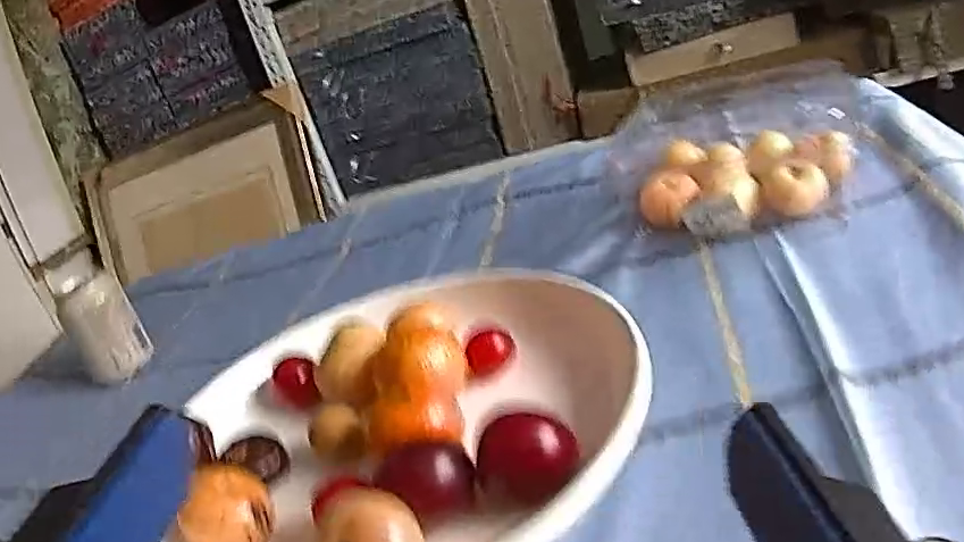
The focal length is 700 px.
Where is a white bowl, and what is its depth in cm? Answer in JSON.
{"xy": [584, 365], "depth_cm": 33.5}
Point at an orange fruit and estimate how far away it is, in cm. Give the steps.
Position in the image: (401, 416)
Opposite edges: (366, 423), (459, 408)
Apparent size = sqrt((459 - 366)^2 + (423 - 408)^2) = 94 px
Real size: about 4.2 cm
Depth = focal length * real size / apparent size = 700 * 4.2 / 94 = 31.3 cm
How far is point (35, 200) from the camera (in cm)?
150.7
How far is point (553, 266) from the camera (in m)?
0.476
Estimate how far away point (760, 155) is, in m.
0.440
